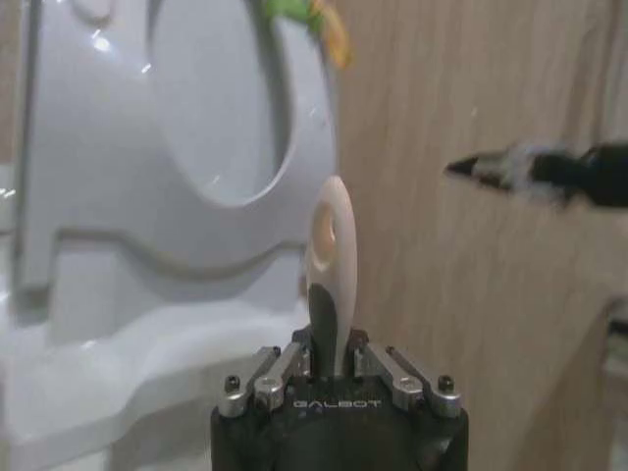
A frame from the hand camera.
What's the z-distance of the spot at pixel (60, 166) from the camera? about 27.7 cm
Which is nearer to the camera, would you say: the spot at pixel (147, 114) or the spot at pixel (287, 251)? the spot at pixel (147, 114)
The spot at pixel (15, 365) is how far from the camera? about 28.3 cm
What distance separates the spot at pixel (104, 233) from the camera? about 32.0 cm
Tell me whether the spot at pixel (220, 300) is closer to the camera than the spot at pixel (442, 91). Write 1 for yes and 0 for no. 1
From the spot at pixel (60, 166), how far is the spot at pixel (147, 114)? about 8.1 cm
